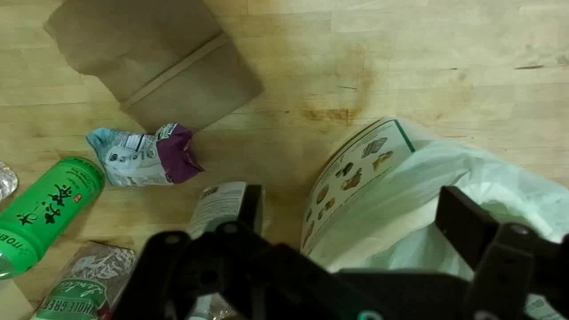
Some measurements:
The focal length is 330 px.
Viewing this photo the right way up, on which side of the green bottle at (49, 218) does the crumpled wrapper appear: right or left? Right
If you stood in front of the camera, facing it, which way, right or left, would you turn your head to look straight at the pale liner? Left
Which side should I shove the brown paper bag at (151, 58) from, left or right, so it slides out of the frame across the more distant side edge? Left
Suppose a robot drags the crumpled wrapper a little to the left. Relative to the image, is that toward the centre or away from the centre? Away from the centre
Suppose we store range-from-camera for the crumpled wrapper and the pale liner. Which gets the minimum of the two ranges, the pale liner or the crumpled wrapper? The pale liner
As a diptych made by cutting this image in two, which panel shows the pale liner, right or left? Right
